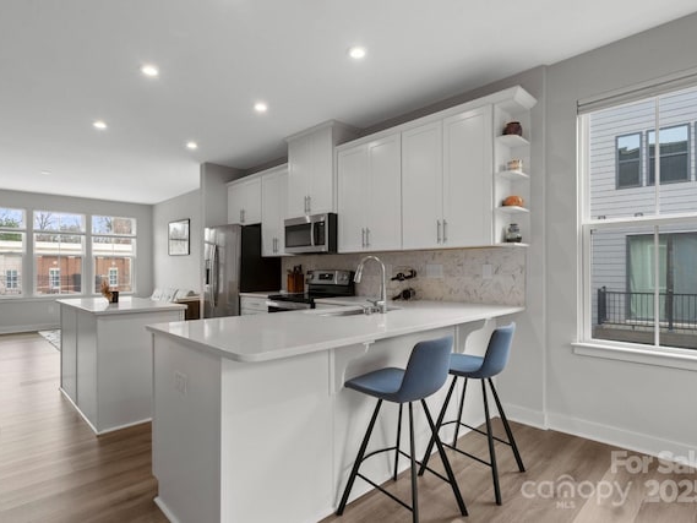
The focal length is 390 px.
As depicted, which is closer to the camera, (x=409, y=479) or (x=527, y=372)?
(x=409, y=479)

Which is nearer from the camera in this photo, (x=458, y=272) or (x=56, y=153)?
(x=458, y=272)

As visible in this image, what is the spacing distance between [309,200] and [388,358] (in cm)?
242

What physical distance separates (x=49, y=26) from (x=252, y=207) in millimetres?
2883

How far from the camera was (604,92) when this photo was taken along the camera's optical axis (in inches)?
103

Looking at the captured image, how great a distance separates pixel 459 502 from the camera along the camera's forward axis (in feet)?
6.12

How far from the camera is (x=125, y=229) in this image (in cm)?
851

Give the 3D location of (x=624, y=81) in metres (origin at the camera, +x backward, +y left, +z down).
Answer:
(-2.56, -1.81, -1.18)

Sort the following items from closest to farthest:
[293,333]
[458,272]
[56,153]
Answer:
1. [293,333]
2. [458,272]
3. [56,153]

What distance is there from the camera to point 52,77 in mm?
2937

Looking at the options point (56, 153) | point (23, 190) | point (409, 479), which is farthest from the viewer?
point (23, 190)

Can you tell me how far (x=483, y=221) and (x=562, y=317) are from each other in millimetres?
901

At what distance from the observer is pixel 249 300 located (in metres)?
4.53

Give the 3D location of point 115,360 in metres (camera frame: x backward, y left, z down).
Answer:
(-2.92, 1.76, 0.75)

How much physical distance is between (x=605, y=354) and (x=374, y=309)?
5.19 ft

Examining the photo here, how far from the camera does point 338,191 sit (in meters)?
3.91

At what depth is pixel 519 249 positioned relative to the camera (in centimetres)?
298

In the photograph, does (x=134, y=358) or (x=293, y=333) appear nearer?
(x=293, y=333)

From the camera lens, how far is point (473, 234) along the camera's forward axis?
2877 mm

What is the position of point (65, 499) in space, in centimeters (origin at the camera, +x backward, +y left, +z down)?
(-200, 147, 123)

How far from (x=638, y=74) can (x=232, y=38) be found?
2.62 metres

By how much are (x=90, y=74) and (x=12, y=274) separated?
633cm

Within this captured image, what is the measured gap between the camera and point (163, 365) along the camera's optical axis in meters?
1.92
